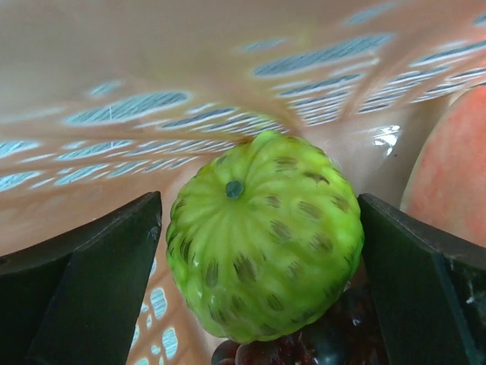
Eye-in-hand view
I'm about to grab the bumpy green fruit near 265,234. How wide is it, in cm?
roughly 7.3 centimeters
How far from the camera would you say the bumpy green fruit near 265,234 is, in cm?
Maybe 11.1 centimeters.
